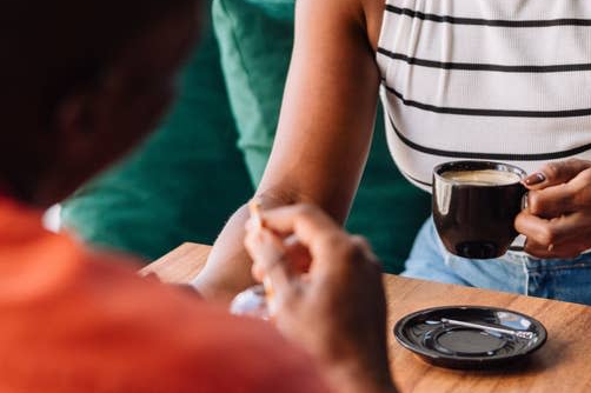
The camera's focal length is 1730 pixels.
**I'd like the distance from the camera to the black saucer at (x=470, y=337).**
5.2 ft.

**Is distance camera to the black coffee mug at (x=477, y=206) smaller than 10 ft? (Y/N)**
Y.

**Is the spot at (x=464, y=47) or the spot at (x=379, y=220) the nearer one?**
The spot at (x=464, y=47).

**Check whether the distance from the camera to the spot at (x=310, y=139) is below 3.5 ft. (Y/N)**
N.

